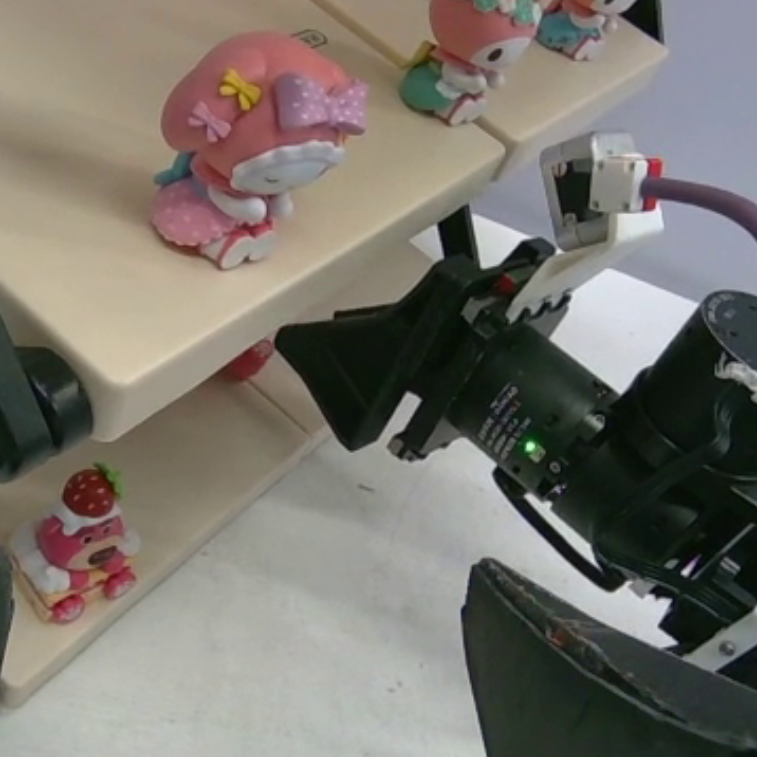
Q: Sliding the pink toy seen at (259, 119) straight sideways in the image until it meets the strawberry-topped bear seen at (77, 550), which direction would it travel: right or left?
A) left B) right
A: A
Q: Using column numbers that increase to the right, is the column of the strawberry-topped bear the smaller number compared with the pink toy?
A) yes B) no
A: A
Q: If the strawberry-topped bear were perfectly sharp in this shot, would any blur on the pink toy come from it being behind the focus or in front of the focus?
A) behind the focus B) in front of the focus
A: B
Q: If a banner gradually covered the image from the bottom up, which of the strawberry-topped bear or the pink toy would be hidden first?
A) the strawberry-topped bear B) the pink toy
A: A
